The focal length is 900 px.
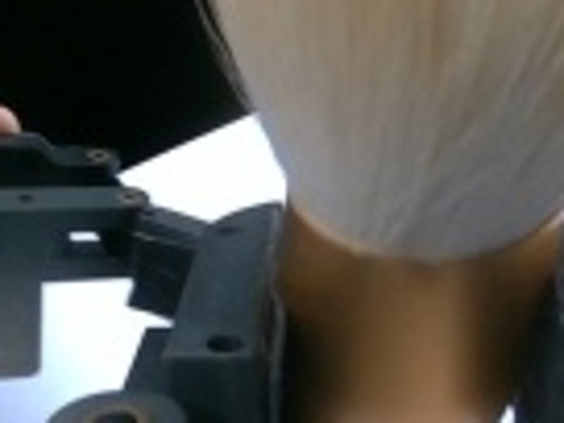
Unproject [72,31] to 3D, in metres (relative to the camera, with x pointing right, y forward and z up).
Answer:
(-0.286, 1.255, 0.248)

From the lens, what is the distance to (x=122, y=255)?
209mm

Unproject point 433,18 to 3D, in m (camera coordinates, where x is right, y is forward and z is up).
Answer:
(0.010, 0.061, 0.013)

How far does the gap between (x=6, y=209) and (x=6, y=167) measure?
0.094ft

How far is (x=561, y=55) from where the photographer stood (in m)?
0.063

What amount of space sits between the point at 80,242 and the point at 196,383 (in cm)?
14.2

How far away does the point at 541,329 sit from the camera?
86mm

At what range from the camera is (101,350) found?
38.6 cm

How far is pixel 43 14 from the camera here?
122.4cm

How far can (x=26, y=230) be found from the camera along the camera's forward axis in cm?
20.1

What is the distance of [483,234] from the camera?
75 millimetres

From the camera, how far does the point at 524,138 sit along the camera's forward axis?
0.221ft

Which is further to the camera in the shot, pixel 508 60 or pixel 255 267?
pixel 255 267

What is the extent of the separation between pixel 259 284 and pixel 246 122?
1.558 ft

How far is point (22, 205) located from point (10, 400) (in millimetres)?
193

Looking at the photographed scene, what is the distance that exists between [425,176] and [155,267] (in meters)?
0.142

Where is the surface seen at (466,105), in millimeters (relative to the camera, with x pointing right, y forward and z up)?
(14, 65, 8)

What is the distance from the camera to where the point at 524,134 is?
6.7cm
